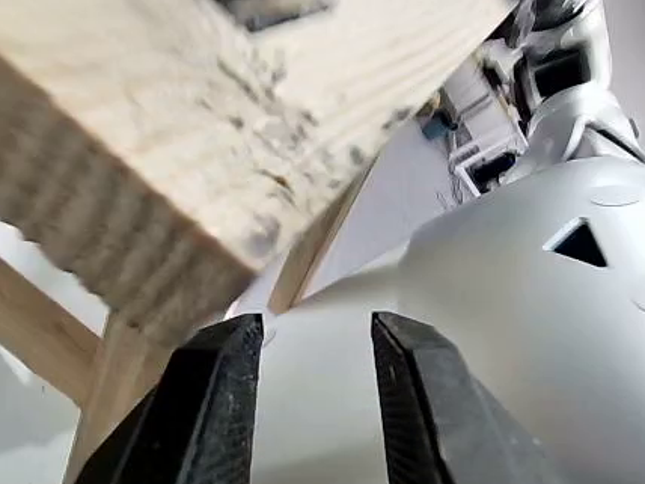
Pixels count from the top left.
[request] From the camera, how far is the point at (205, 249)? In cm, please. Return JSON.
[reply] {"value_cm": 7.3}
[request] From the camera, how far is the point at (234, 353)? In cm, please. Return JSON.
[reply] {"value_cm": 7.0}
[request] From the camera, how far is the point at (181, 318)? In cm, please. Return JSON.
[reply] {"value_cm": 8.2}
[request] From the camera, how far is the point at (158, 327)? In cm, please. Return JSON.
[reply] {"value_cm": 8.6}
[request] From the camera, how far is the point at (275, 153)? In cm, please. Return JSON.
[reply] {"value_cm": 8.8}
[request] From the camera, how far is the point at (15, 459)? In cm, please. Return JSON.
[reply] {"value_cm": 23.1}
